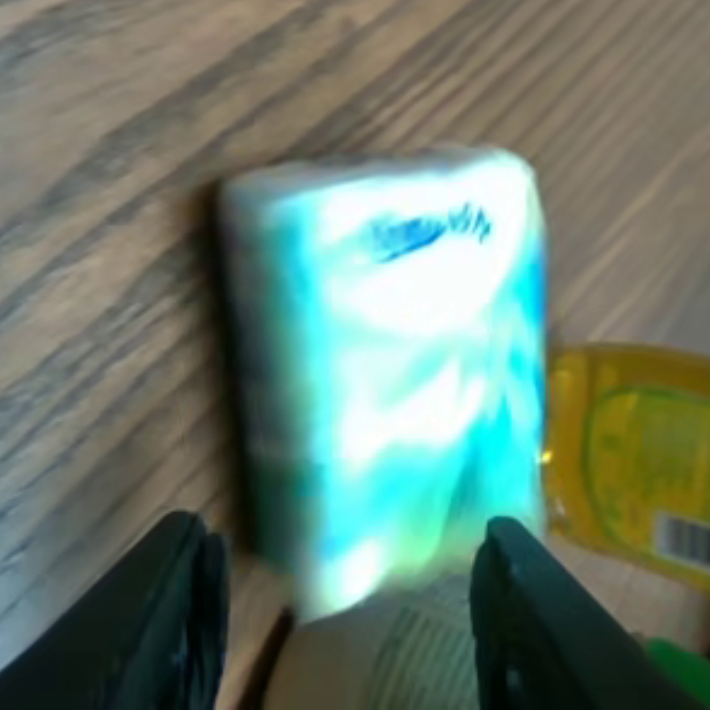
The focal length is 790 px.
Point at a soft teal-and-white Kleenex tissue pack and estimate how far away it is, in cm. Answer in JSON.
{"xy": [384, 248], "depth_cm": 12.8}
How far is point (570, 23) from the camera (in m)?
0.226
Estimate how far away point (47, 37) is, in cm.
10.5
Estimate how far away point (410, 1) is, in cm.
16.6
